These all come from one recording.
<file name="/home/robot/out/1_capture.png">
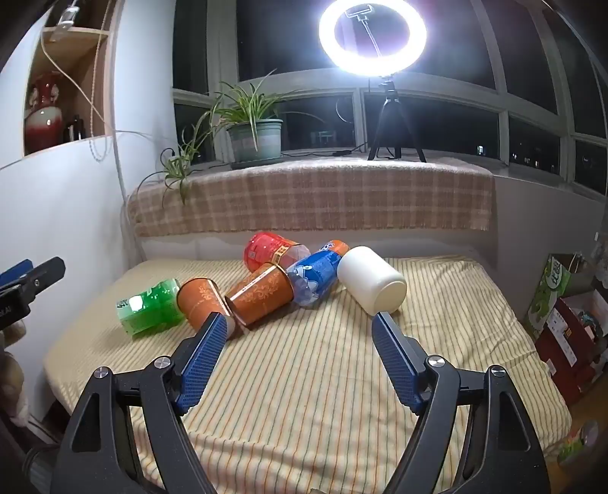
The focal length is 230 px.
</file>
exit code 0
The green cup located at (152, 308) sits 297 millimetres from the camera.
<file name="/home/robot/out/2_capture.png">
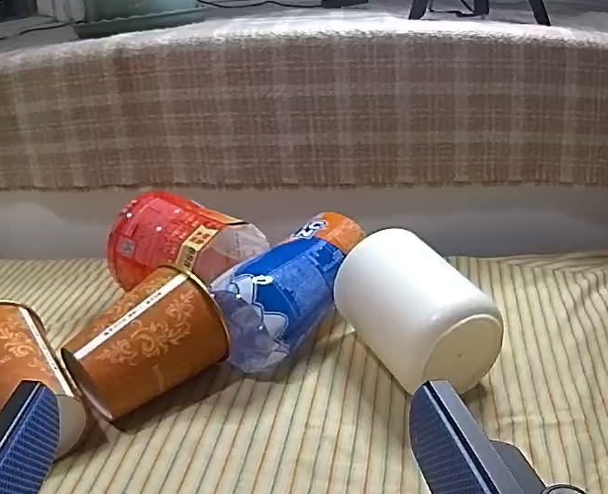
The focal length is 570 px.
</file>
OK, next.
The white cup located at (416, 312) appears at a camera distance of 302 millimetres.
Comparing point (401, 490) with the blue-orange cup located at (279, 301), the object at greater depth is the blue-orange cup located at (279, 301).
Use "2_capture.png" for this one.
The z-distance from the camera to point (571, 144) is 439 millimetres.
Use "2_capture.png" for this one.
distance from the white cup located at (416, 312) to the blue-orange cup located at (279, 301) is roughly 82 millimetres
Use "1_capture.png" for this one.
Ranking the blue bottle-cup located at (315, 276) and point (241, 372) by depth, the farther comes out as the blue bottle-cup located at (315, 276).
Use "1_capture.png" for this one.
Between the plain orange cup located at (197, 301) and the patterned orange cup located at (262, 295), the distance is 89 millimetres.
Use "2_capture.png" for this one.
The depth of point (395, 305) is 315 millimetres.
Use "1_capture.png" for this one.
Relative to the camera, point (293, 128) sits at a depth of 1110 millimetres.
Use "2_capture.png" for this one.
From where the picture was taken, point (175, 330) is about 310 millimetres away.
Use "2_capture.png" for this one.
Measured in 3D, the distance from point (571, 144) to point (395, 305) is 247 millimetres.
